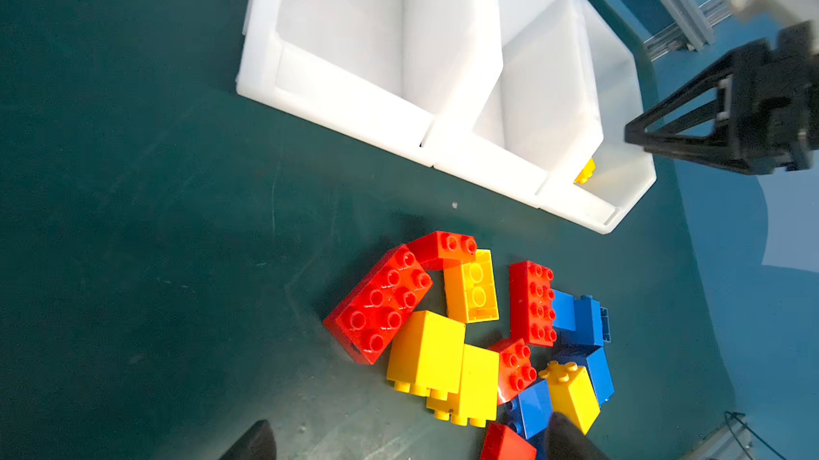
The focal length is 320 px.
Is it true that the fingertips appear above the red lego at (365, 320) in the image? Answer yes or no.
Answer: no
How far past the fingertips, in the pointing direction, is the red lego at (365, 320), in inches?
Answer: 2.7 inches
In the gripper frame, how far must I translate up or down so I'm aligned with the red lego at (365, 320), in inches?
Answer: down 1.0 inches
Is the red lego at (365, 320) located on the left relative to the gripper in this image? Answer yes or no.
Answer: yes
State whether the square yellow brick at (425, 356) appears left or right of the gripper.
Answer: right
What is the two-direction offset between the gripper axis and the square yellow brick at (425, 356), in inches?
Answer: right 0.4 inches and down 1.8 inches
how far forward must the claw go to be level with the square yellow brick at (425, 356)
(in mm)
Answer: 68 millimeters
